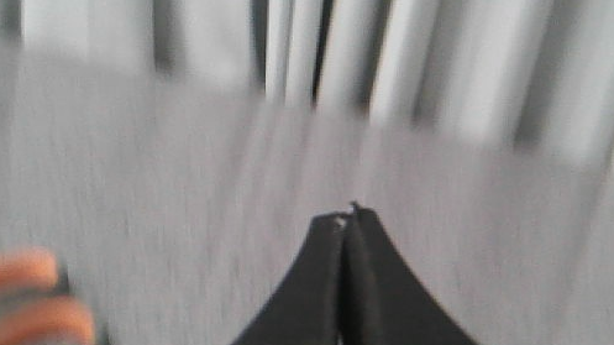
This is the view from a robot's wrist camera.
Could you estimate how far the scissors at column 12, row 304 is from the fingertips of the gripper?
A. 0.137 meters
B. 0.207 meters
B
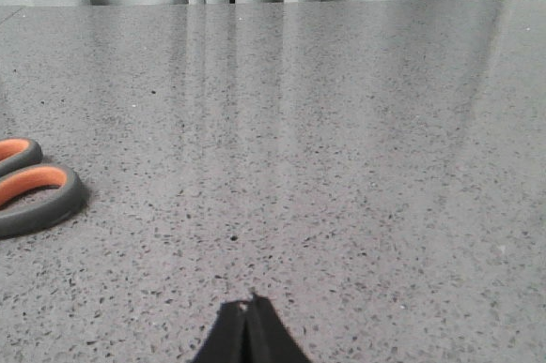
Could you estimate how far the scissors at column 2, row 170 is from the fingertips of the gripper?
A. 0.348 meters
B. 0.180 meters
B
